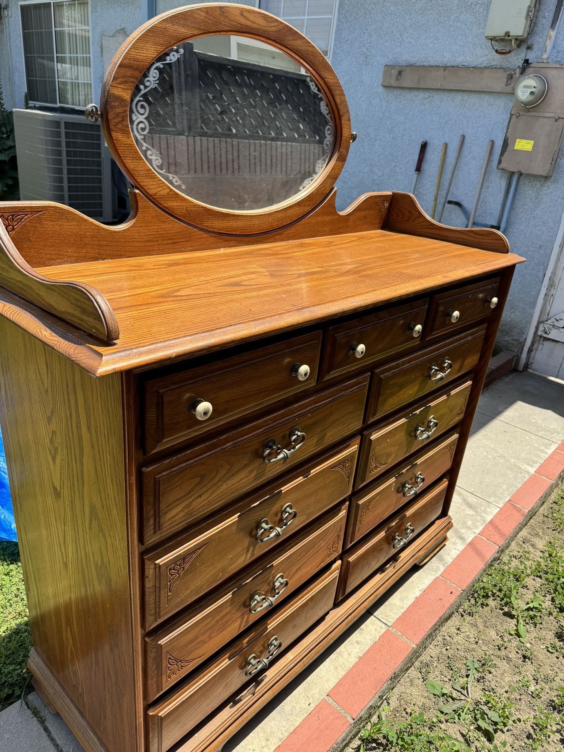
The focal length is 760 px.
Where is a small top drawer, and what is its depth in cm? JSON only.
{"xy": [227, 389], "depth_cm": 142.9}
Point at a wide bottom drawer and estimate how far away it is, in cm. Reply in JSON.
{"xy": [240, 604], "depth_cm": 172.6}
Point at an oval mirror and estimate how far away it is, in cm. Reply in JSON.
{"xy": [232, 122], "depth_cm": 181.3}
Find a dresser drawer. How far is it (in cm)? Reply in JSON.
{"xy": [246, 458], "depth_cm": 155.3}
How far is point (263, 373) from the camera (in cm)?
149.1
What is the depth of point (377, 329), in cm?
175.5
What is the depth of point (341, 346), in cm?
166.3
